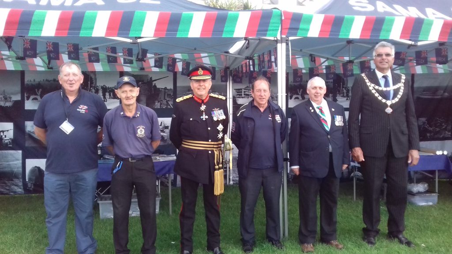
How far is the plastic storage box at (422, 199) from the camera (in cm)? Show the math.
Edges: (407, 198), (438, 198)
Physical size ≈ 41.2 cm
Apparent size = 438 - 407 = 31 px
Focal length ≈ 380 px
Depth = focal length · physical size / apparent size = 380 · 41.2 / 31 = 505.0 cm
